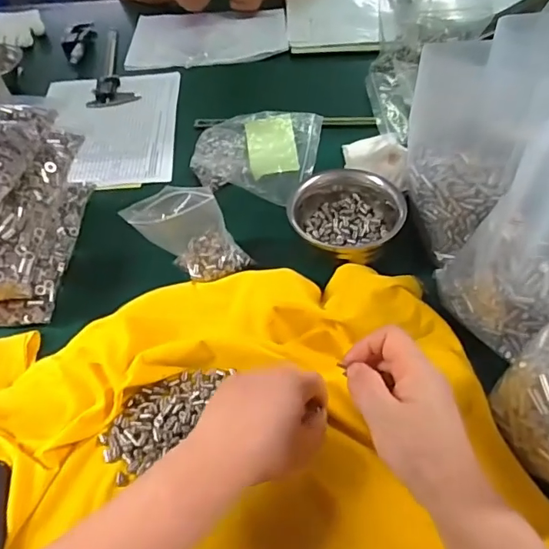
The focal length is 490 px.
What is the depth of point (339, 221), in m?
0.512
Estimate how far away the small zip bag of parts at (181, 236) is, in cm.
50.2
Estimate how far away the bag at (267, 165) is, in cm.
65.8
